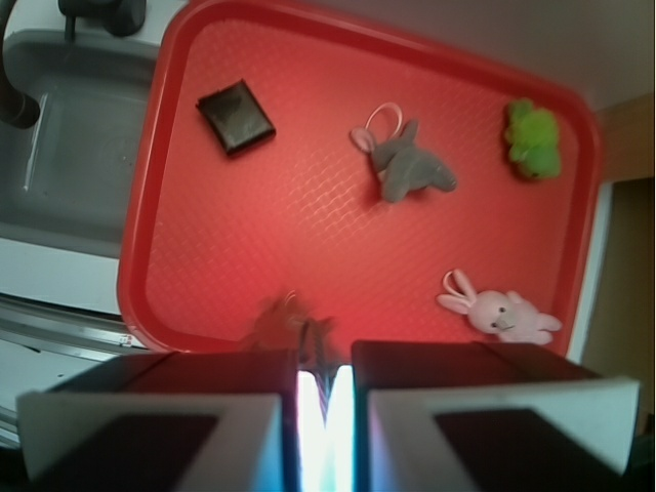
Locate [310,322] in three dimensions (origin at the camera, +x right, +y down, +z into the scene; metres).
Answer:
(-0.001, 0.062, 0.293)

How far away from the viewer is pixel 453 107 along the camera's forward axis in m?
0.301

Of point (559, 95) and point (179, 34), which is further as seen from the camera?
point (559, 95)

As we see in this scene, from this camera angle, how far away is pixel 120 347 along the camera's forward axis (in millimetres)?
266

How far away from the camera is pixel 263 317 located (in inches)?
11.31

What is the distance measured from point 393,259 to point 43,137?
0.335m

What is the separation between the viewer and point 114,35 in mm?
263

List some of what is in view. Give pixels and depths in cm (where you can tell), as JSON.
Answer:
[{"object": "grey plush toy", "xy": [408, 168], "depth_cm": 24.7}, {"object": "black box", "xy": [234, 115], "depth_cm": 25.4}, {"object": "silver keys", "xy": [318, 349]}, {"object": "pink plush bunny", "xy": [501, 313], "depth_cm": 29.0}, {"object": "green plush turtle", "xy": [533, 138], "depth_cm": 29.2}]

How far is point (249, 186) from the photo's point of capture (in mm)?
280

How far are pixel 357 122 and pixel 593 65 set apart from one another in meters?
0.221

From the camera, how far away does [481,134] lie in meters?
0.306

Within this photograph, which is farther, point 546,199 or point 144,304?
point 546,199

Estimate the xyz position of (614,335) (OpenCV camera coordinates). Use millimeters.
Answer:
(318, 89, 325)

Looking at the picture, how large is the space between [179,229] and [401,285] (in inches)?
7.74

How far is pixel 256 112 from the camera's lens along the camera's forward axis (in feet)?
0.838

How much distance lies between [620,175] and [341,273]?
0.967 feet

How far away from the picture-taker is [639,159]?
0.286m
